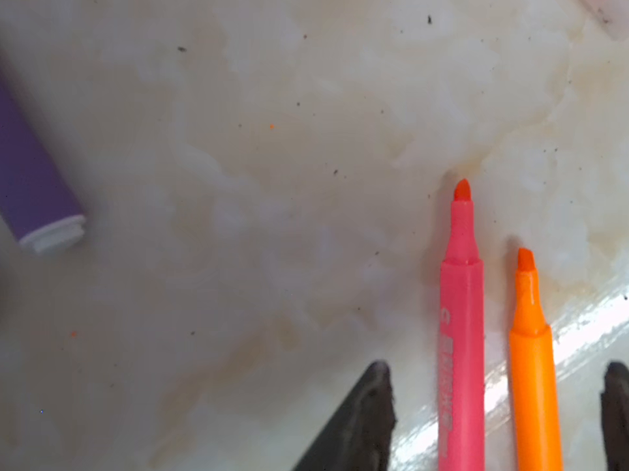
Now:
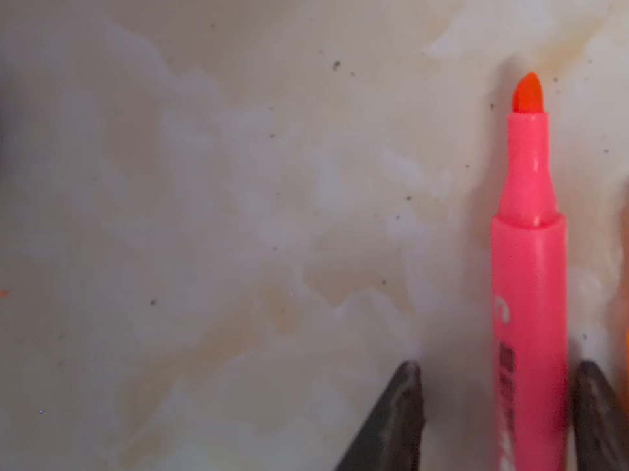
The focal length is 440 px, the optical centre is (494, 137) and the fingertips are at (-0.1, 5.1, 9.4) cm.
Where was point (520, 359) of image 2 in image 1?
[457, 345]
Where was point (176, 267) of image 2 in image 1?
[213, 307]
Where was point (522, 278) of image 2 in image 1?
[459, 295]
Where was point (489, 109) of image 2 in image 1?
[427, 198]
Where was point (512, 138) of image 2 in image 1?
[453, 215]
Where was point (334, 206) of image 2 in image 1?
[327, 260]
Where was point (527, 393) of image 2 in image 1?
[461, 367]
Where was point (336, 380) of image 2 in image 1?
[323, 380]
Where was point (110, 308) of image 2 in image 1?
[159, 340]
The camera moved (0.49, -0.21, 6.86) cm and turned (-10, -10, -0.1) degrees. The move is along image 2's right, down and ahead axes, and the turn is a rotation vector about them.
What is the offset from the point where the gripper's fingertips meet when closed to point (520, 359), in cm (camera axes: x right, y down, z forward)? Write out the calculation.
Match in image 1: (457, 345)
Lens distortion: small
With the camera's turn undone = (457, 345) rotated by (10, 10, 0.1) degrees = (534, 257)
Parallax in y = 257 - 359 = -102 px
Pixels from centre = 257 - 137 = 120 px
Depth = (focal length * move down - pixels from centre * move ahead) / parallax = (440 * (-0.21) - 120 * 6.86) / (-102) = (-92.4 - 823.2) / (-102) = -915.6 / (-102) = 9.0 cm
Right of the camera: about 0.5 cm
Down from the camera: about 4.2 cm
From the fingertips = (right, down, depth) - fingertips = (0.5, 4.2, 9.0) - (-0.1, 5.1, 9.4) = (0.6, -0.9, -0.4) cm
Between the fingers? yes
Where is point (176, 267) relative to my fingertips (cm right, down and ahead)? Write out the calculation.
Match in image 1: (213, 307)
Lens distortion: small
With the camera's turn undone = (213, 307) rotated by (10, 10, 0.1) degrees = (321, 213)
Parallax in x = 321 - 176 = 145 px
Pixels from centre = 321 - 494 = -173 px
Depth = (focal length * move right - pixels from centre * move ahead) / parallax = (440 * 0.49 - (-173) * 6.86) / 145 = (215.6 - (-1186.78)) / 145 = 1402.38 / 145 = 9.7 cm
Right of the camera: about -7.0 cm
Down from the camera: about 2.7 cm
From the fingertips = (right, down, depth) - fingertips = (-7.0, 2.7, 9.7) - (-0.1, 5.1, 9.4) = (-6.9, -2.4, 0.3) cm
Between the fingers? no
